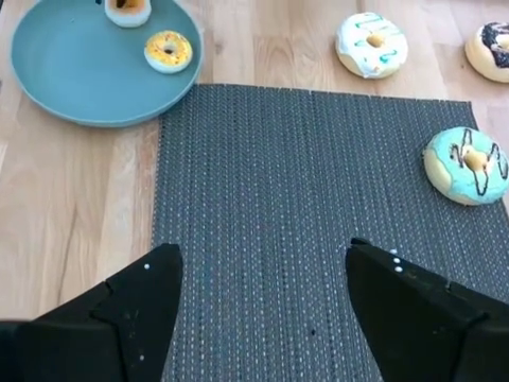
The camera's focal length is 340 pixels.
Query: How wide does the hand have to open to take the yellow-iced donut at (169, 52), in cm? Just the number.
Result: 4.7
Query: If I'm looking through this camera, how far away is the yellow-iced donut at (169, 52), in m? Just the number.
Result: 0.348
